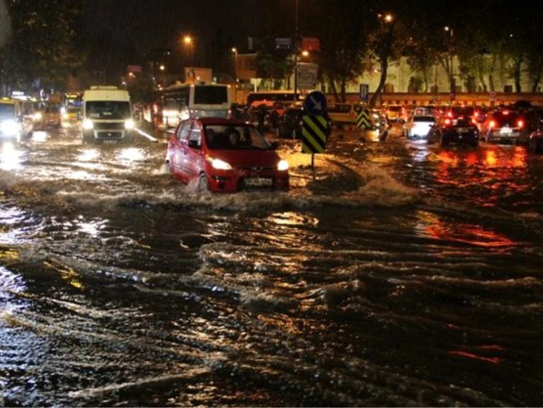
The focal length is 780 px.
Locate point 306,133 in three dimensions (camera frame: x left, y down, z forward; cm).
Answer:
(-82, -167, 1853)

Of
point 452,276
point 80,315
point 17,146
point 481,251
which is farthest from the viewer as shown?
point 17,146

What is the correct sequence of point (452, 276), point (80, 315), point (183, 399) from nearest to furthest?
point (183, 399) < point (80, 315) < point (452, 276)

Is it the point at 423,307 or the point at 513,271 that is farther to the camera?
the point at 513,271

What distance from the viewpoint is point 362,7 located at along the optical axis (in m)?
57.3

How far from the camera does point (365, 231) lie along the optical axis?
11.8 metres

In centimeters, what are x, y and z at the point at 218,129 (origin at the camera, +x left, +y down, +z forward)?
(109, -153, 1606)

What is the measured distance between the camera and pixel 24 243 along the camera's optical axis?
10628 millimetres

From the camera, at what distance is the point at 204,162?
15.1m

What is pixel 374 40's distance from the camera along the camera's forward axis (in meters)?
58.5

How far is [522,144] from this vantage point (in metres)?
37.5

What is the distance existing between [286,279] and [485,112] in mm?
40719

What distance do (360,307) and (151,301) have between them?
2030 millimetres

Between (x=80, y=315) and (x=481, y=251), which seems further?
(x=481, y=251)

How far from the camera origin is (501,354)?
6143 mm

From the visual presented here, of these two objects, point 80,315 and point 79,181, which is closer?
point 80,315

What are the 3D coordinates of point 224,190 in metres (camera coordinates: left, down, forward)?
(0.88, -0.26, 14.79)

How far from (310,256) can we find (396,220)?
350 cm

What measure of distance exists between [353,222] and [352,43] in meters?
47.0

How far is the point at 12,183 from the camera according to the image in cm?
1804

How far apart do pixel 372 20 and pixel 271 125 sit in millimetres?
15087

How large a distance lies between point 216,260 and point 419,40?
52.7 m

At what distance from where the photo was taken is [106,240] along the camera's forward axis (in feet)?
35.8
